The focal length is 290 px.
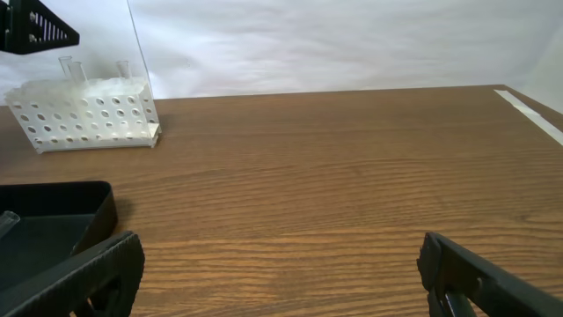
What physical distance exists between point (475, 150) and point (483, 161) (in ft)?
0.101

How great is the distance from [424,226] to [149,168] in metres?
0.360

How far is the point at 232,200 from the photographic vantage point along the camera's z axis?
1.153 feet

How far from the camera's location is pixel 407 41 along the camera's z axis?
0.569m

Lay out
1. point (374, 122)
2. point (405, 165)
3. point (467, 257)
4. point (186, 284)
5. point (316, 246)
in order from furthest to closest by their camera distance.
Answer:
point (374, 122) → point (405, 165) → point (316, 246) → point (186, 284) → point (467, 257)

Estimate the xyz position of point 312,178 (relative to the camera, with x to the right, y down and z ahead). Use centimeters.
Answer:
(4.3, 2.2, 38.3)

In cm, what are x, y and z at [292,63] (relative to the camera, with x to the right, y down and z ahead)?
(2.5, -19.6, 58.0)

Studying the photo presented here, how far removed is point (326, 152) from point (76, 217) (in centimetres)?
33.1

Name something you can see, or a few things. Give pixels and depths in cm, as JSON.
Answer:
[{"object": "rack", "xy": [89, 113], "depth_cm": 41.0}]

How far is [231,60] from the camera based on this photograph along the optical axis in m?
0.567

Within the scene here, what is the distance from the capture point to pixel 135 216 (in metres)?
0.332

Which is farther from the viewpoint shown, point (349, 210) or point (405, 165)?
point (405, 165)

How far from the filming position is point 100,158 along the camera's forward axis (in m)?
0.430

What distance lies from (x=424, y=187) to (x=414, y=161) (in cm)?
5.7

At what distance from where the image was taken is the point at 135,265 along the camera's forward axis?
0.096 metres

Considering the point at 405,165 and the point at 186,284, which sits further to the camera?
the point at 405,165

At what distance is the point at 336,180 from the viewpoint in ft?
1.238

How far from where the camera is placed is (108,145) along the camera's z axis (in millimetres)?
445
